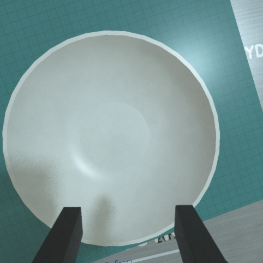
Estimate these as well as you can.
The bowl located at (111, 136) is at a depth of 21.5 cm.
The bowl located at (111, 136) and the point at (171, 111) sit about 6.2 cm from each other.
The image puts the point at (254, 69) at a depth of 22.3 cm.
In camera coordinates, the point at (173, 87) has a depth of 19.2 cm.
The distance from the camera to the point at (108, 199) exceeds that to the point at (137, 43) by 3.7 cm.
